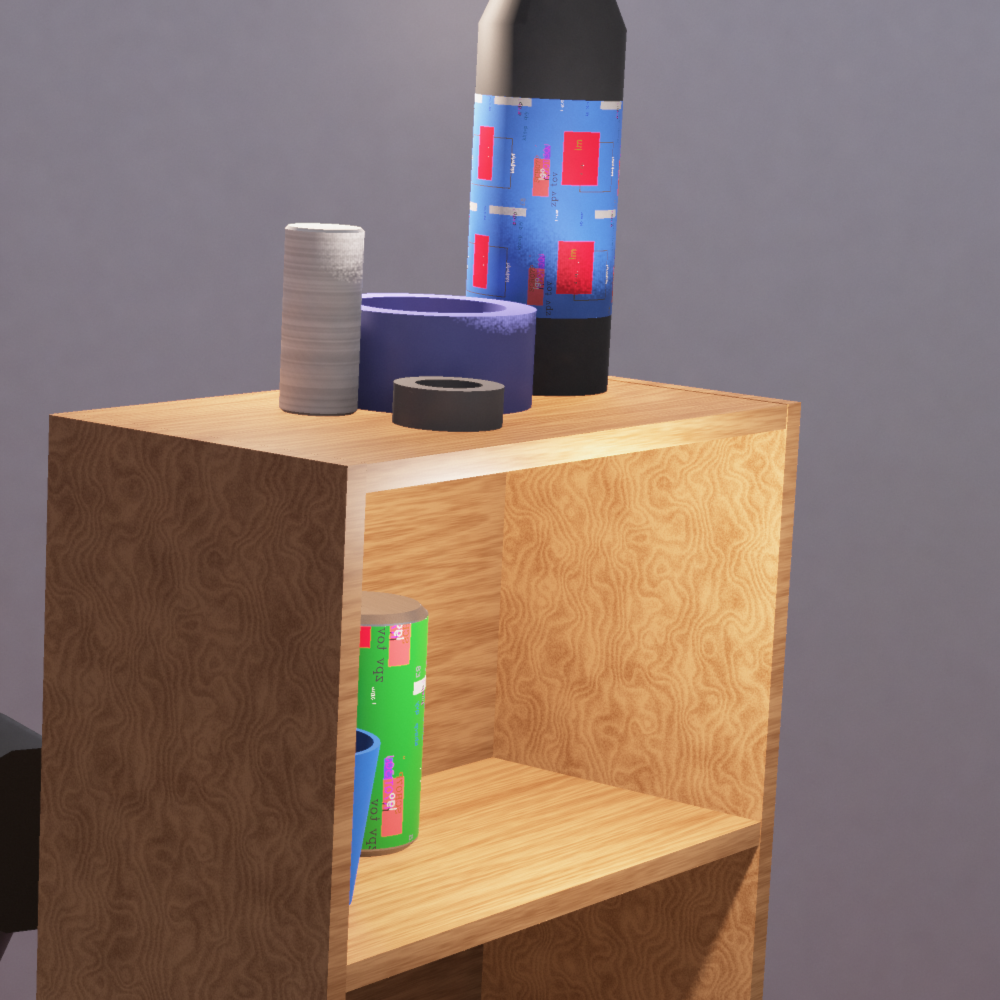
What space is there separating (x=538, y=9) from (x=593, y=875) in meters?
0.431

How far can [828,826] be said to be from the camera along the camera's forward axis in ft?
14.983

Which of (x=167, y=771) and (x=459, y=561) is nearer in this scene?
(x=167, y=771)

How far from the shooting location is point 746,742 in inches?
60.38

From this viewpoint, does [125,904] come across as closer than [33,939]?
Yes

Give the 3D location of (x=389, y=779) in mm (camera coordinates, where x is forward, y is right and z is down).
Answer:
(1429, -54, 137)

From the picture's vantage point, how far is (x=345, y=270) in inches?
53.66

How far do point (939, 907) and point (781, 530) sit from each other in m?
3.190

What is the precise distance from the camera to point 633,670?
1574 mm

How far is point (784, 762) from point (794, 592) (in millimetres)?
271

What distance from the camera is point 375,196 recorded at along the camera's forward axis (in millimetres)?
4408

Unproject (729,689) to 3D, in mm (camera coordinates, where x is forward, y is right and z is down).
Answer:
(1537, 121, 100)

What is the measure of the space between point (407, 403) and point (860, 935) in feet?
11.106

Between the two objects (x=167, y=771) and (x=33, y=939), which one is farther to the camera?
(x=33, y=939)

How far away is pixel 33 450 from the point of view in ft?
14.675

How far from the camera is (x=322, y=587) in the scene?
1240 millimetres

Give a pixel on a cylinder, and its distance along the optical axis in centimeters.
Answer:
(321, 319), 136.3 centimeters

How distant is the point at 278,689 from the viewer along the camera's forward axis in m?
1.262
